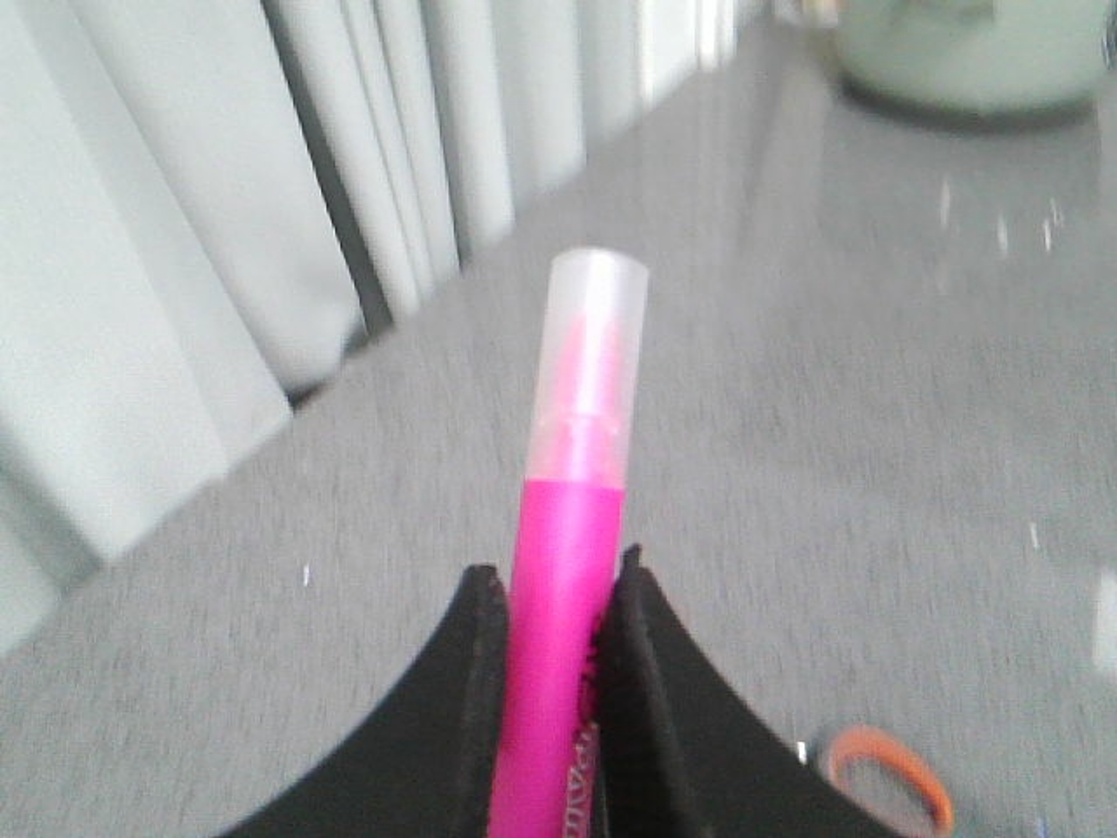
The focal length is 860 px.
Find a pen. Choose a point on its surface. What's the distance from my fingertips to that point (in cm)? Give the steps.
Where the fingertips would meet: pixel (556, 628), depth ≈ 11.6 cm
Pen: pixel (571, 498), depth ≈ 10.7 cm
Forward = object depth - fingertip depth = 10.7 - 11.6 = -0.9 cm
Right of the fingertips ≈ 0.2 cm
Down from the fingertips ≈ -1.9 cm
Distance = √(forward² + right² + down²) = √((-0.9)² + 0.2² + (-1.9)²) = 2.1 cm
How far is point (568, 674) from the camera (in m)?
0.103
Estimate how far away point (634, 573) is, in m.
0.110
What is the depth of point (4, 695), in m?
0.370
